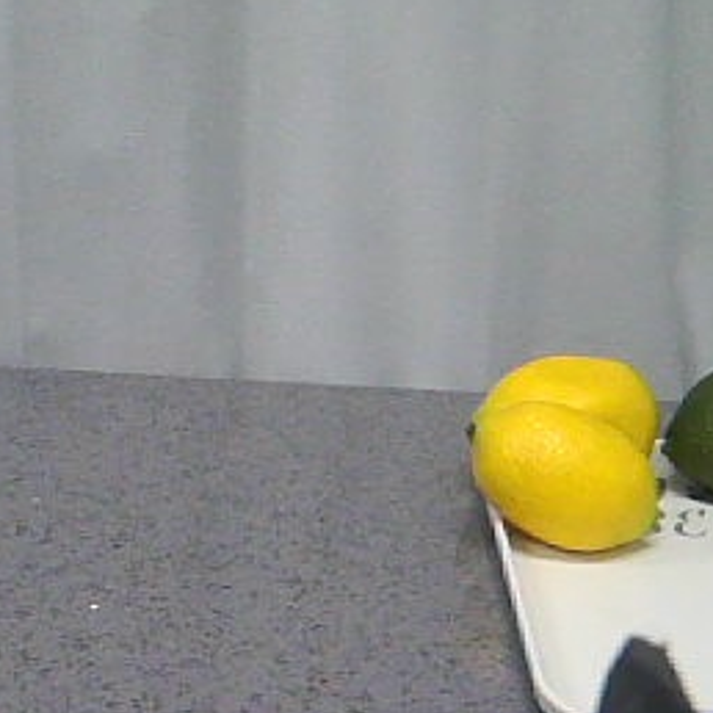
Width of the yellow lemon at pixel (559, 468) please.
roughly 53 millimeters
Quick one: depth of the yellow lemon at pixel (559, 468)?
roughly 544 millimeters
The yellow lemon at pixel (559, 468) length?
roughly 81 millimeters
